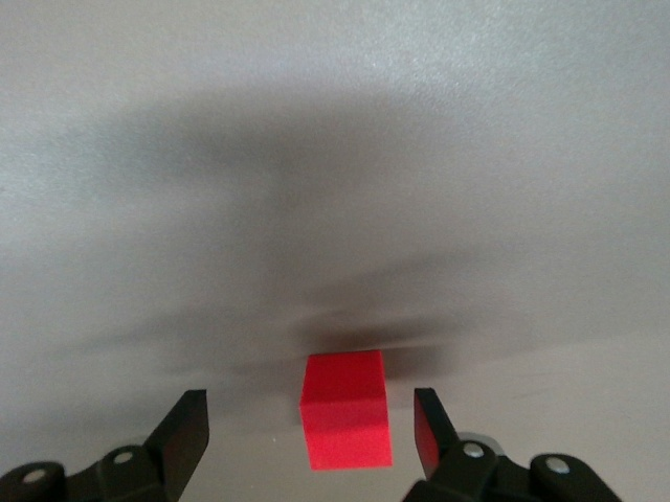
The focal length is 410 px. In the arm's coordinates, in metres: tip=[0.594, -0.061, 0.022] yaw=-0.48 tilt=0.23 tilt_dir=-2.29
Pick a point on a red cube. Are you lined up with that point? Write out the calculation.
Red cube: at (342, 402)
Going straight down, the gripper lands at: (311, 396)
Error right in the image ≈ 0.013 m
Error up in the image ≈ 0.000 m
Image right, in the arm's axes = (cos(yaw), sin(yaw)) = (cos(-0.48), sin(-0.48)) = (0.887, -0.462)
Image up, in the arm's axes = (-sin(yaw), cos(yaw)) = (0.462, 0.887)
Move = error right × image right + error up × image up = 0.013 × (0.887, -0.462) + 0.000 × (0.462, 0.887) = (0.012, -0.006) m
New position = tip + move = (0.594, -0.061) + (0.012, -0.006) = (0.606, -0.067) m
Distance to move = √(0.012² + (-0.006)²) = 0.013 m
Lined up (within 0.02 m)? 0.013 < 0.02, so yes
